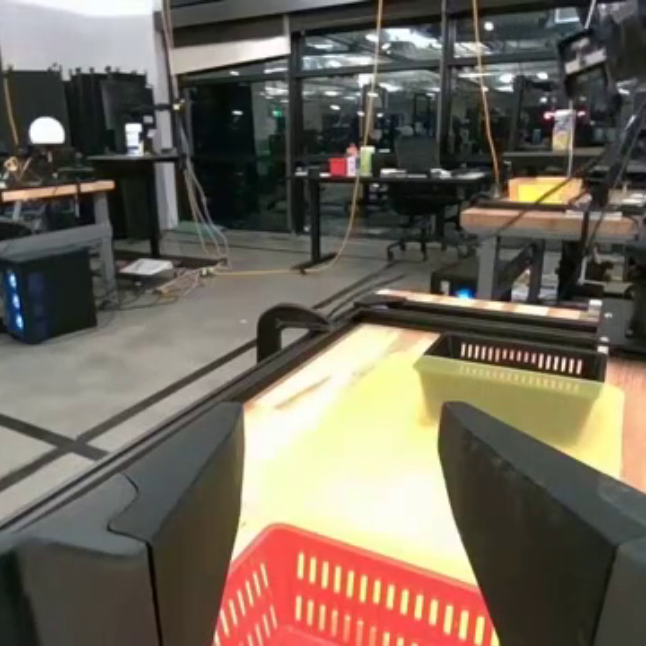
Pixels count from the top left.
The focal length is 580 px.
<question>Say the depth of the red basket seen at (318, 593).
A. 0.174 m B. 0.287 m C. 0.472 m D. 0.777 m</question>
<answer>B. 0.287 m</answer>
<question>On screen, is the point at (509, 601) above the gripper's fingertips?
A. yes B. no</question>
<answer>B. no</answer>
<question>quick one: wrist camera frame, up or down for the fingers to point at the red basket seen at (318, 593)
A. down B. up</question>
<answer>A. down</answer>
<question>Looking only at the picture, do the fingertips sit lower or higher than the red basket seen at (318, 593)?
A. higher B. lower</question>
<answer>A. higher</answer>
